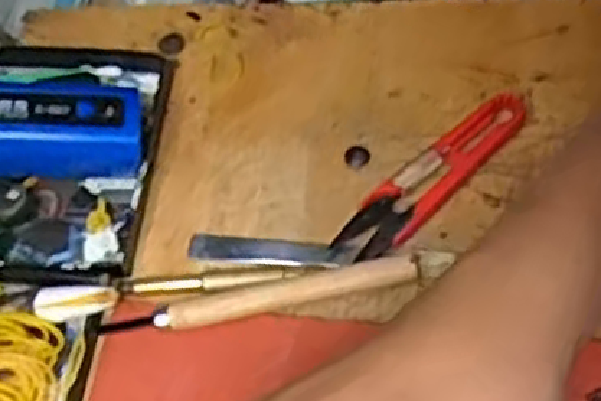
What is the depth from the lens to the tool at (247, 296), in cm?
38.4
